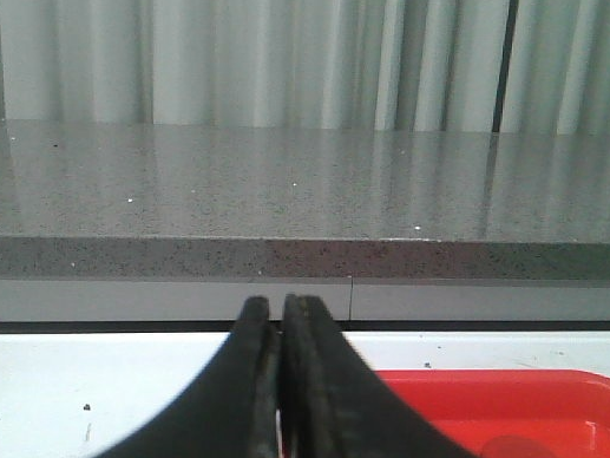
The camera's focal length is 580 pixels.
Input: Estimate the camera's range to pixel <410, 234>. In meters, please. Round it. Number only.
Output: 0.55
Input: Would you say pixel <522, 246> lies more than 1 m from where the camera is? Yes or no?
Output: No.
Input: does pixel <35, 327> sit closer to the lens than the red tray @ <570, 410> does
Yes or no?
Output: No.
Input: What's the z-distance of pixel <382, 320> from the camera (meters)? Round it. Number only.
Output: 0.58
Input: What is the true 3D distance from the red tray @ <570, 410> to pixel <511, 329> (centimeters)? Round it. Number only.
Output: 15
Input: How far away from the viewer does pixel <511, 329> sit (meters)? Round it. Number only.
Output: 0.59
